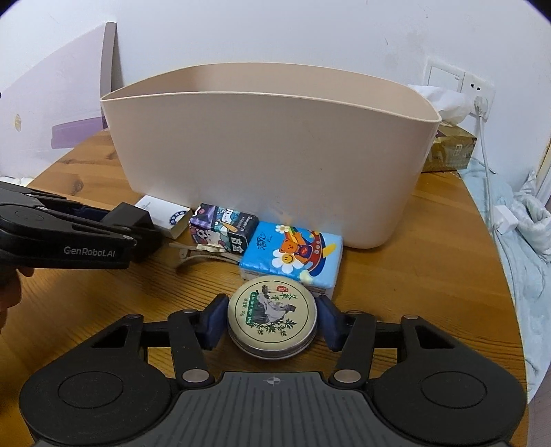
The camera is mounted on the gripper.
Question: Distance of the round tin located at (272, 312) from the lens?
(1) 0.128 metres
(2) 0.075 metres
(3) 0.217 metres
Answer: (1)

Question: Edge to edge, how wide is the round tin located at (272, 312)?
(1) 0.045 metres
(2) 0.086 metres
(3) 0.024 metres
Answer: (1)

